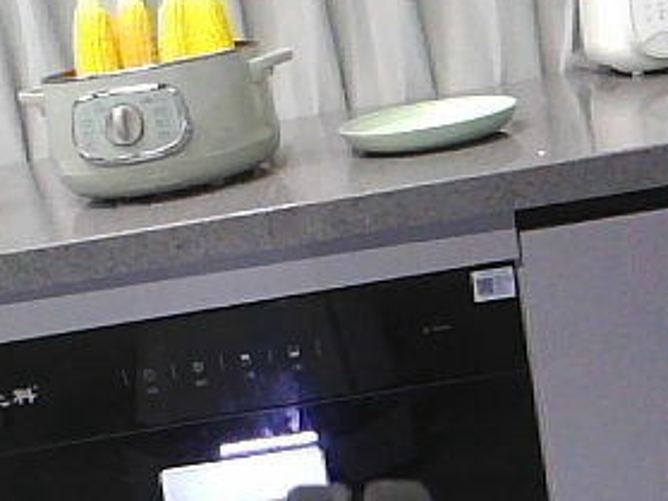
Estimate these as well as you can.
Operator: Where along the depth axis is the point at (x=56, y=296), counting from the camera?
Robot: Seen from the camera, the point at (x=56, y=296) lies at a depth of 113.1 cm.
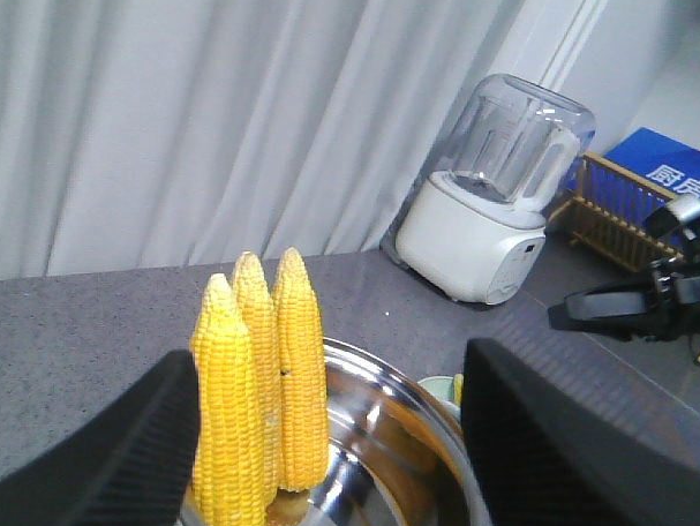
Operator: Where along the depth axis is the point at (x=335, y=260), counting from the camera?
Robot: Seen from the camera, the point at (x=335, y=260) lies at a depth of 96.7 cm.
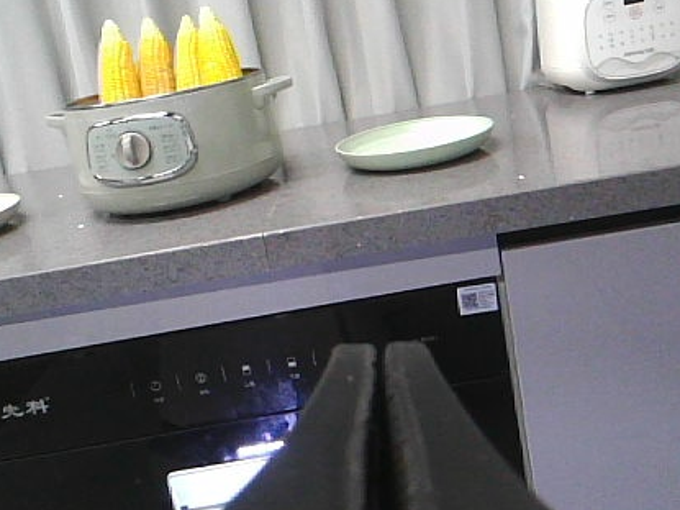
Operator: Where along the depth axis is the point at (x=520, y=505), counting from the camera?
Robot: Seen from the camera, the point at (x=520, y=505) lies at a depth of 7.8 cm.
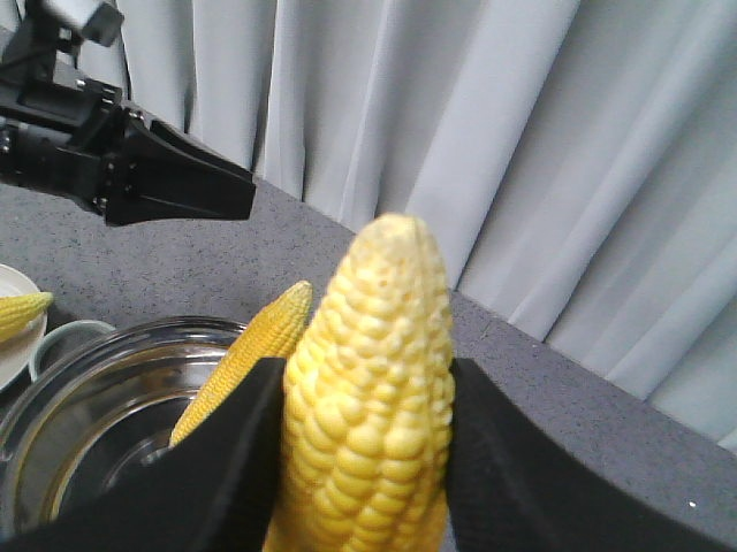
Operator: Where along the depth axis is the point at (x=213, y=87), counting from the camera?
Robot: Seen from the camera, the point at (x=213, y=87) lies at a depth of 77.8 cm.
